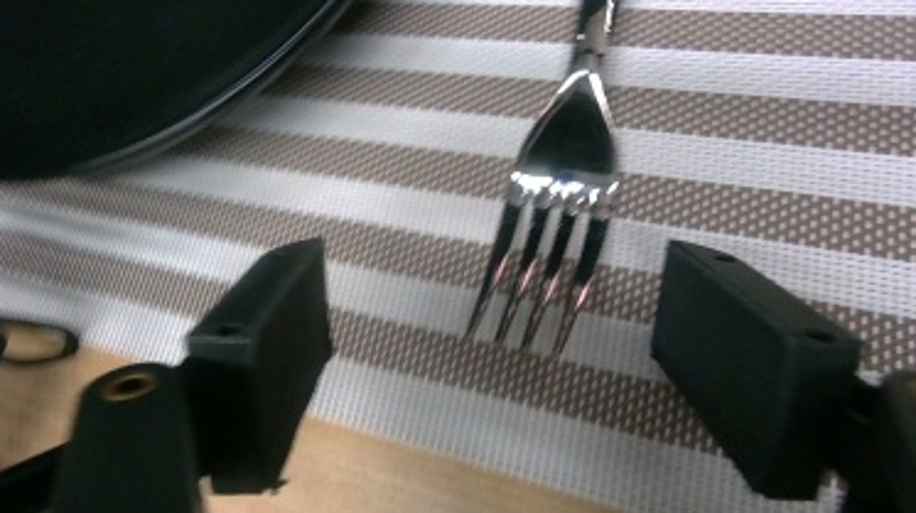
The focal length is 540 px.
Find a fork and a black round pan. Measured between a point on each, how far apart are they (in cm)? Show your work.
Fork: pixel (563, 177), depth ≈ 12.3 cm
Black round pan: pixel (87, 55), depth ≈ 17.1 cm
Offset in the image plane ≈ 15.0 cm
Depth offset = 17.1 - 12.3 = 4.8 cm
Straight-line distance = √(offset in the image plane² + depth offset²) = √(15.0² + 4.8²) = 15.7 cm
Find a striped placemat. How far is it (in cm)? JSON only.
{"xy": [784, 60], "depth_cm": 12.1}
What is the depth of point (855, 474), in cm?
6.2
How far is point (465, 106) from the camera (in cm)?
13.9
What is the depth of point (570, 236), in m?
0.120
